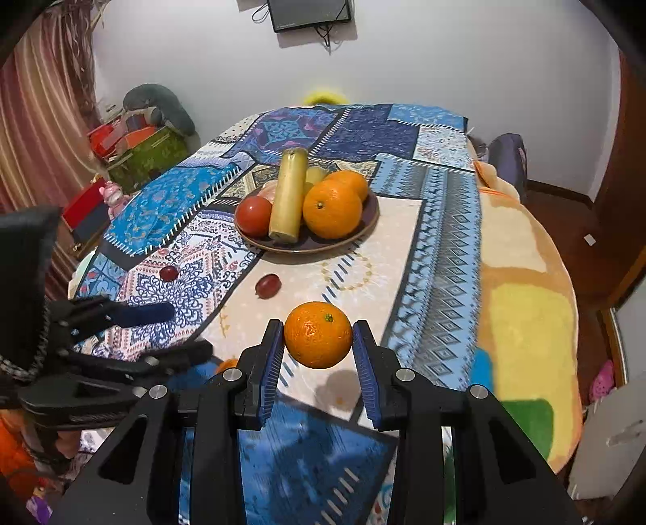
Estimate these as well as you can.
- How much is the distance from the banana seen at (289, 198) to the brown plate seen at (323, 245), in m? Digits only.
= 0.064
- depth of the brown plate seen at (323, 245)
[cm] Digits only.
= 27.7
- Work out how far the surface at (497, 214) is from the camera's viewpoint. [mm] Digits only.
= 277
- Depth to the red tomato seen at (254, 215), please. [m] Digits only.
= 0.274
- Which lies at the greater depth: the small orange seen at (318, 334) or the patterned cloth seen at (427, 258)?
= patterned cloth
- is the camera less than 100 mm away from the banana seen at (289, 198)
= No
